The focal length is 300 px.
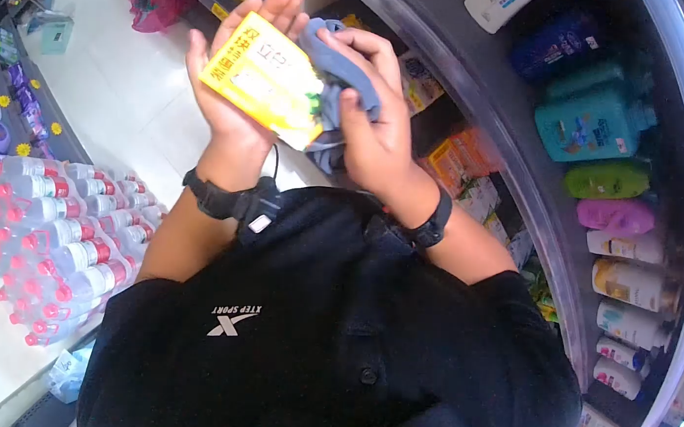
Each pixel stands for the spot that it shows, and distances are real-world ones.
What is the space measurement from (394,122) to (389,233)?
0.473 feet

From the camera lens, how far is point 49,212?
1.691ft

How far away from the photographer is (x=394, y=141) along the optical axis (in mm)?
251

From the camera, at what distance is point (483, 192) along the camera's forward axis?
64.2 centimetres

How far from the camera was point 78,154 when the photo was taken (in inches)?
41.90

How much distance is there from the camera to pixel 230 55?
0.633ft

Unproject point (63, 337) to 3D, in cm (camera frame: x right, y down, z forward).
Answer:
(-68.7, 33.9, 47.1)

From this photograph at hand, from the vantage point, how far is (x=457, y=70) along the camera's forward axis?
34.0cm

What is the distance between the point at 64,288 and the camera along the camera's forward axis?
45.2 cm

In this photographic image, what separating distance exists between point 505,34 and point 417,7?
157 millimetres

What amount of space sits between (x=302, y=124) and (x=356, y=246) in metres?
0.16

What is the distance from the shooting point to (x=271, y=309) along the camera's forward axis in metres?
0.30

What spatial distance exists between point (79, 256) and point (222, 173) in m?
0.66

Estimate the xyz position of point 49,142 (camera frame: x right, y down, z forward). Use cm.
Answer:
(-142.0, -36.3, 92.8)

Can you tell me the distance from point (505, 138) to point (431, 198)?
0.538 ft

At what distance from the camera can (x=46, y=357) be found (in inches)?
17.18

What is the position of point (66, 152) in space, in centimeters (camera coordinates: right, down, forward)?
(-137.1, -31.6, 102.1)

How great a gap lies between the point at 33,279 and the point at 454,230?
0.88 m
